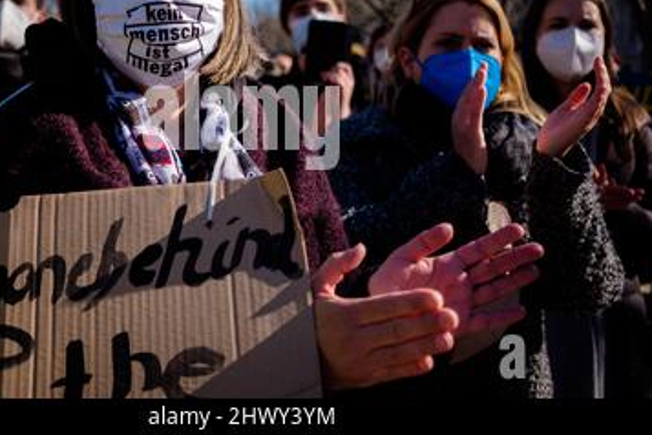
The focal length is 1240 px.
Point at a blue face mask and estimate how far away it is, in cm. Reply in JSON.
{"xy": [459, 75], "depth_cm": 181.8}
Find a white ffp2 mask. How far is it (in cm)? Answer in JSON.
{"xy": [159, 30], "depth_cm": 142.7}
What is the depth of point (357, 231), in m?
1.605
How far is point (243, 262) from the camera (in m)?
1.214
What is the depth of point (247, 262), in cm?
121.5
